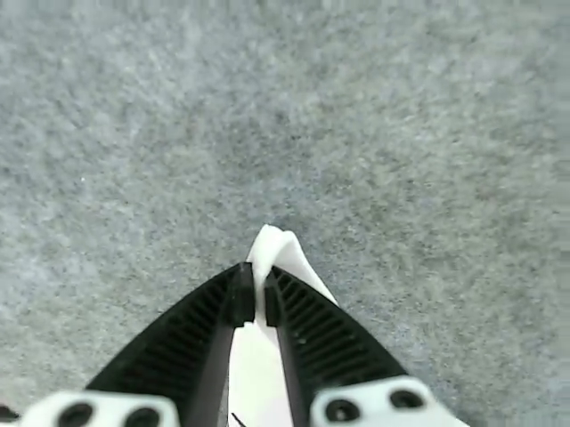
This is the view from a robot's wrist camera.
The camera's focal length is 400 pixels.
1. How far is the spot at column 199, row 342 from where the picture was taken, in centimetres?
Its depth is about 9.4 cm.
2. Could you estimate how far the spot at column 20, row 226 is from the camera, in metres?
The spot at column 20, row 226 sits about 0.138 m away.
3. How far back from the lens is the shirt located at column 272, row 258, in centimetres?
Approximately 12.5 cm.
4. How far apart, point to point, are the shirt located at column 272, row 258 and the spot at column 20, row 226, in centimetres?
Best guess: 8.7 cm.
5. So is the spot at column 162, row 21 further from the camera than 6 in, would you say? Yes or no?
No.
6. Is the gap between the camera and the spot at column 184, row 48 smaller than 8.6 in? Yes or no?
Yes.
